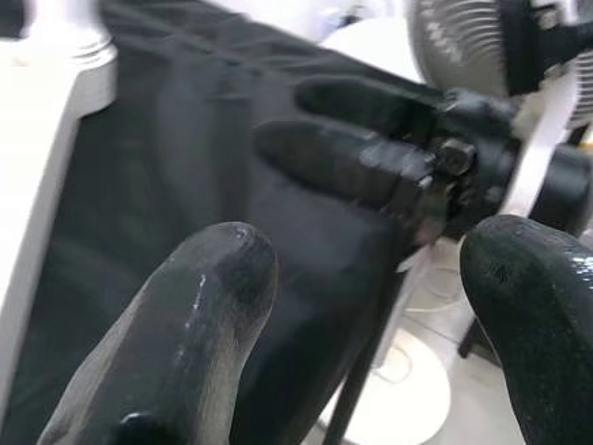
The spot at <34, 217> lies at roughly 10 inches from the camera.
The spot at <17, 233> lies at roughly 9 inches from the camera.
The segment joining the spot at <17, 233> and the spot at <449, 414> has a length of 39 inches.
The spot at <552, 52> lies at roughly 7 inches from the camera.
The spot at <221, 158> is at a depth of 13 inches.
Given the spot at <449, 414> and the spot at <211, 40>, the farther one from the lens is the spot at <449, 414>.
